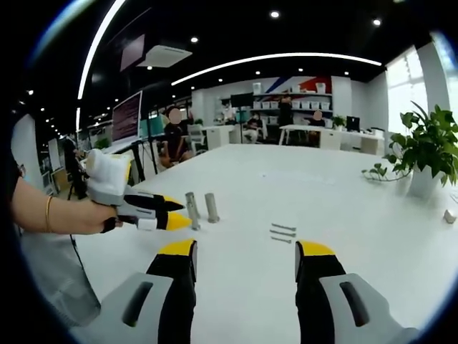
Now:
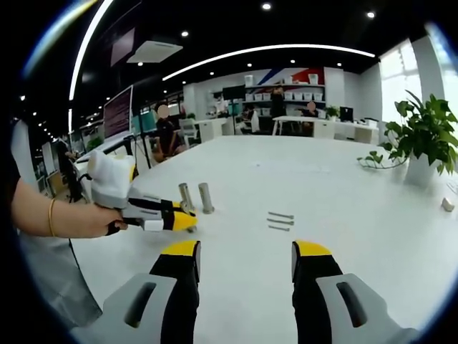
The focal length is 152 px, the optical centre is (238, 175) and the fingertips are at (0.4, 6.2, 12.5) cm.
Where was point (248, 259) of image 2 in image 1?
[250, 268]
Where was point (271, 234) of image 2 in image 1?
[274, 245]
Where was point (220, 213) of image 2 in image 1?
[224, 222]
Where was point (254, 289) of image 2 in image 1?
[254, 296]
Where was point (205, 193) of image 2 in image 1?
[211, 203]
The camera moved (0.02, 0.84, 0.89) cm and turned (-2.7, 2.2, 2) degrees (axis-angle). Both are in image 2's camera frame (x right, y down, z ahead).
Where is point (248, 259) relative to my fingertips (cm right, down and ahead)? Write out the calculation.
Same point in image 1: (250, 268)
Lens distortion: too large to triangulate
Depth by eye ≈ 19.9 cm
Right of the camera ≈ 1.5 cm
Down from the camera ≈ 12.5 cm
Offset = (right, down, depth) - fingertips = (1.5, 12.5, 19.9) - (0.4, 6.2, 12.5) = (1.1, 6.3, 7.4) cm
Is that point where the fingertips would close? no
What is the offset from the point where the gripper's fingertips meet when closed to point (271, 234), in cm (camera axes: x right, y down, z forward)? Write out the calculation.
Same point in image 1: (274, 245)
Lens distortion: small
Corrected for the turn = (274, 245) rotated by (2.7, -2.2, -2) degrees = (269, 235)
Parallax in x = 269 - 271 = -2 px, too small to triangulate
Depth by eye ≈ 24.2 cm
Right of the camera ≈ 5.7 cm
Down from the camera ≈ 10.2 cm
Offset = (right, down, depth) - fingertips = (5.7, 10.2, 24.2) - (0.4, 6.2, 12.5) = (5.3, 4.0, 11.7) cm
Is that point where the fingertips would close? no
